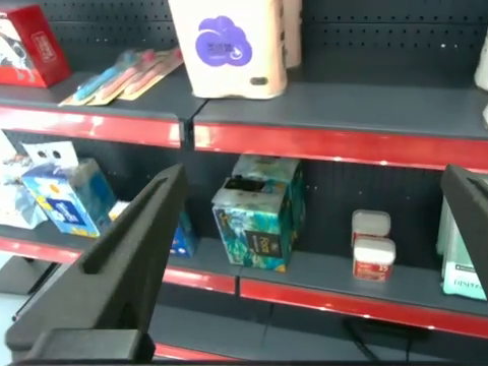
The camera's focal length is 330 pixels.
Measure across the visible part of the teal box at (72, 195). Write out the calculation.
True span ≈ 16.5 cm
Edge pixels: (47, 215), (102, 174)
Apparent span = √((102 - 47)² + (215 - 174)²) = 69 px
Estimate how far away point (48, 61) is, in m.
0.582
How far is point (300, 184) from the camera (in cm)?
76.1
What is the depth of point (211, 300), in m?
1.040
